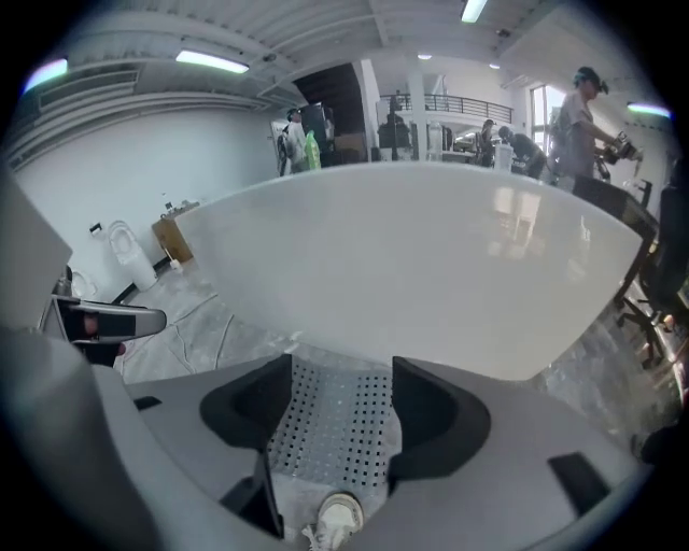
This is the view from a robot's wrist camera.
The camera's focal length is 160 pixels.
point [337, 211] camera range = 0.241 metres
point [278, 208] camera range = 0.272 metres
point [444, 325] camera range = 0.302 metres
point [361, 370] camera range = 0.494 metres
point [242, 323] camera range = 0.729 metres
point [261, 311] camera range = 0.570 metres
